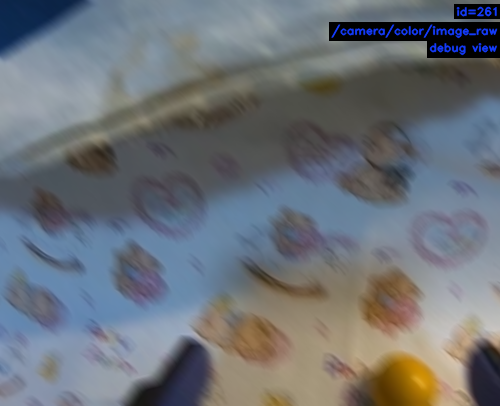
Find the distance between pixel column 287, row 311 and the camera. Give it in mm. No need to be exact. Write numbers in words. one hundred eighty-one millimetres
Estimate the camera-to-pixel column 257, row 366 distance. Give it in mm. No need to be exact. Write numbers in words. one hundred sixty-seven millimetres
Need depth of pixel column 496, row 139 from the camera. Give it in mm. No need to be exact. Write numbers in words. one hundred twenty-three millimetres
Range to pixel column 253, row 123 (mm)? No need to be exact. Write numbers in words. one hundred forty-seven millimetres
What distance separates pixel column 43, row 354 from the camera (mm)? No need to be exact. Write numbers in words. one hundred eighty millimetres
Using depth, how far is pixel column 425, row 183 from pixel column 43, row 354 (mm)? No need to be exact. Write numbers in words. two hundred nineteen millimetres
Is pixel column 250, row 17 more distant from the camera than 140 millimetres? nope
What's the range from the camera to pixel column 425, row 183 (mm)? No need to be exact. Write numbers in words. one hundred forty-two millimetres
